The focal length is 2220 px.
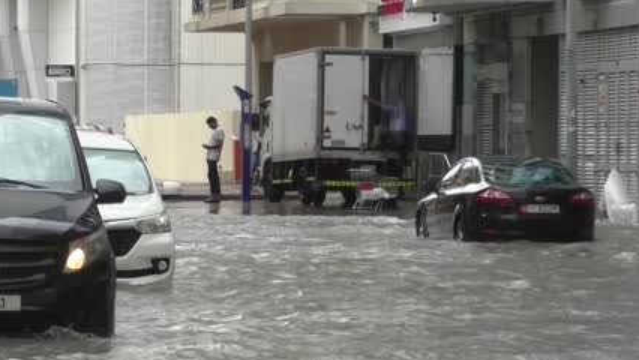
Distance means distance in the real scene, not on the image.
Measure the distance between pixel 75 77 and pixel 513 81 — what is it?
106 feet

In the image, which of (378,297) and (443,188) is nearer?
(378,297)

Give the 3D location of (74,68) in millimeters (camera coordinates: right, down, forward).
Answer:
(-7814, -3561, 70746)

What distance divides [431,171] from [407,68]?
3.91m

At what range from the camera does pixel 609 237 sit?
3180 centimetres

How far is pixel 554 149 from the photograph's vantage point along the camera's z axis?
44598 millimetres

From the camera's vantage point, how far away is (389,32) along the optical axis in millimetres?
53558

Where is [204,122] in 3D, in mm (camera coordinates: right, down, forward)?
(-3395, -1708, 65696)

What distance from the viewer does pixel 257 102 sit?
66.1m

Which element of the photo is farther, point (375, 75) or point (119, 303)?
point (375, 75)

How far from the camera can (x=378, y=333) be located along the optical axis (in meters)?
16.3

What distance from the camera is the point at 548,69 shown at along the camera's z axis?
44907 millimetres

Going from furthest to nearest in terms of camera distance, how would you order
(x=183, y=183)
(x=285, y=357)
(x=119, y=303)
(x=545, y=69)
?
(x=183, y=183), (x=545, y=69), (x=119, y=303), (x=285, y=357)

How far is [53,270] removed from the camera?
14.5m

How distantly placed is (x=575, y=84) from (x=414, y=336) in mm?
22976

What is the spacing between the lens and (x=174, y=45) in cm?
7648

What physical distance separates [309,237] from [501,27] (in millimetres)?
15316

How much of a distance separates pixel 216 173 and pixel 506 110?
6.29 meters

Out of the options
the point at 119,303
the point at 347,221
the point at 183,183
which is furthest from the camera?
the point at 183,183

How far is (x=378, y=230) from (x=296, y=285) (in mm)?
12791

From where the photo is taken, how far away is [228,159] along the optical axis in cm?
6618

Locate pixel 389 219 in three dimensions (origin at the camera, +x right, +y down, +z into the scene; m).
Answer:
(1.20, 0.69, 38.32)

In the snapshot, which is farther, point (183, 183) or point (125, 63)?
point (125, 63)
